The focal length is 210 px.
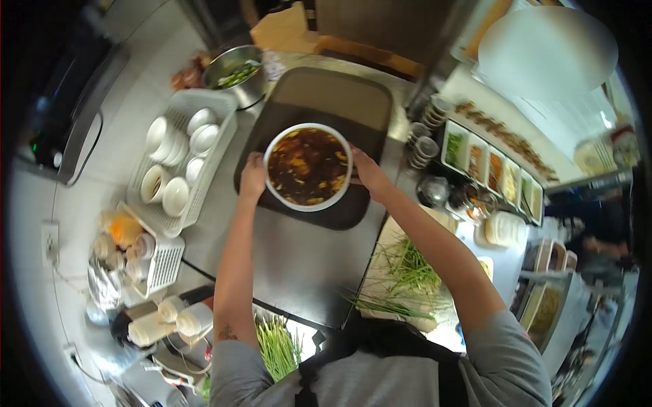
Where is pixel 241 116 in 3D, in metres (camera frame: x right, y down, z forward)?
(-0.264, -0.296, 0.557)

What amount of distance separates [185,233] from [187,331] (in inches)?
11.97

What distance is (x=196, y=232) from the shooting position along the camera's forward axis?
553 mm

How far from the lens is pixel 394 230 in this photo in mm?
484

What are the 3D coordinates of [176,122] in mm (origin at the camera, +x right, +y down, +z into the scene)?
(-504, -301, 514)

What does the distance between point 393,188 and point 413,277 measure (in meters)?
0.246

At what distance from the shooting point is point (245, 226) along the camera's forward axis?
36.7cm

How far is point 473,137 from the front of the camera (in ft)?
1.428

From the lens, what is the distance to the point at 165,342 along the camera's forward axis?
0.464 metres

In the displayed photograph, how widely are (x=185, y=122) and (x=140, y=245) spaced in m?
0.427

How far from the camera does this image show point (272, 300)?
501 millimetres

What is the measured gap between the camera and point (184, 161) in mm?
540

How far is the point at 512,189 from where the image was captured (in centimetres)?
42.6

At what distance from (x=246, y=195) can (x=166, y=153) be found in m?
0.305

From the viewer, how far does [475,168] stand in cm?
44.7

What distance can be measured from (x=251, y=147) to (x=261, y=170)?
0.544 ft

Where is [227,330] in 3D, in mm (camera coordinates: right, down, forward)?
(-156, 184, 260)

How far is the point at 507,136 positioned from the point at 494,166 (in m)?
0.120
